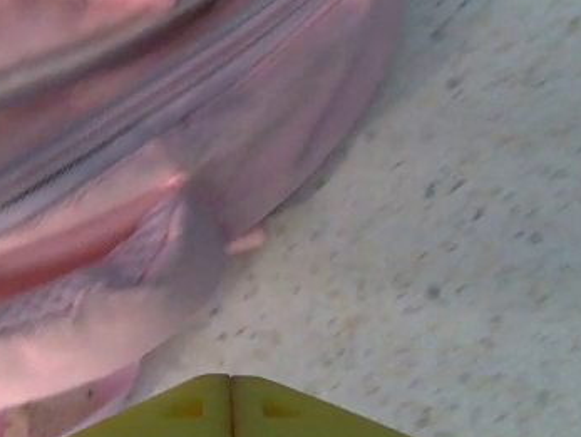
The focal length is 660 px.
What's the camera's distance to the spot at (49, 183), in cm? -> 14.8
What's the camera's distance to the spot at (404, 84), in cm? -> 21.9
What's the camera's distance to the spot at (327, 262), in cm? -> 21.2
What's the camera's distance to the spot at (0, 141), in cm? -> 16.3
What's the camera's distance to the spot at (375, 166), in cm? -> 21.6
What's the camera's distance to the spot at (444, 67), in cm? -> 21.9
